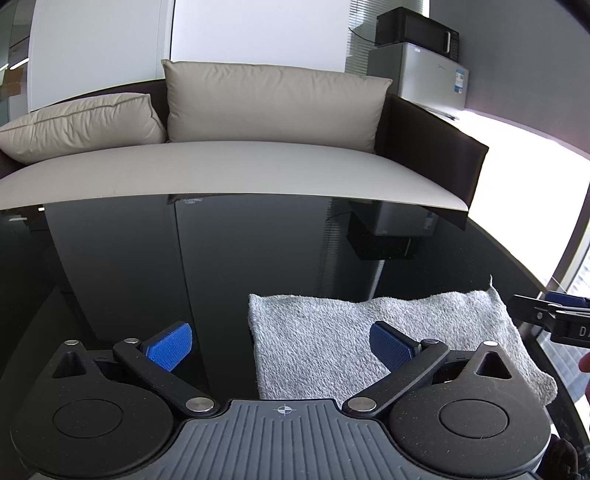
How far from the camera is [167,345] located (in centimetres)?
11.0

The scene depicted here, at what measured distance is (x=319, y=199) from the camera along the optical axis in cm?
44.8

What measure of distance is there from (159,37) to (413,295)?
5.148ft

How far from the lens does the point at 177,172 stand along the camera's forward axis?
2.015ft

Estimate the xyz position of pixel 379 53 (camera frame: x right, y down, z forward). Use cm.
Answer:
(58.2, -125.9, 126.8)

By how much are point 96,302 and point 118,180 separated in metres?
0.479

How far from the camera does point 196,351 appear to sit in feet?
0.633

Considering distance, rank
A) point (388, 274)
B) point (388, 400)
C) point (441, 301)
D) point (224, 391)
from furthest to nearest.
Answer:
1. point (388, 274)
2. point (441, 301)
3. point (224, 391)
4. point (388, 400)

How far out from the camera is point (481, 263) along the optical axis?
12.95 inches

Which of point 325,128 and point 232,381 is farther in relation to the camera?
point 325,128

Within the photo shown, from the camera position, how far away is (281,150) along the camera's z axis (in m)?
0.883

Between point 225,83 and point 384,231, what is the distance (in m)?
0.937

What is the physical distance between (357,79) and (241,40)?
2.058ft

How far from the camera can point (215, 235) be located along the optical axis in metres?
0.333

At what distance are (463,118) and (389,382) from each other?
5.896ft

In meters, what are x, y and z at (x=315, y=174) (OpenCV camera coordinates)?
(0.078, -0.212, 0.667)

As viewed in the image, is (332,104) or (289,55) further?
(289,55)

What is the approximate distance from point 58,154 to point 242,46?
3.347ft

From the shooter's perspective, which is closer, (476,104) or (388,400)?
(388,400)

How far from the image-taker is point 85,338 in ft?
0.601

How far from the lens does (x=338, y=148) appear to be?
1.040 meters

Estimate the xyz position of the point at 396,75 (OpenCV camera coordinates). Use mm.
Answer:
(600, -985, 1147)

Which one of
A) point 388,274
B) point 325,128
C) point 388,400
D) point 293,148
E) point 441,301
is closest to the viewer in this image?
point 388,400
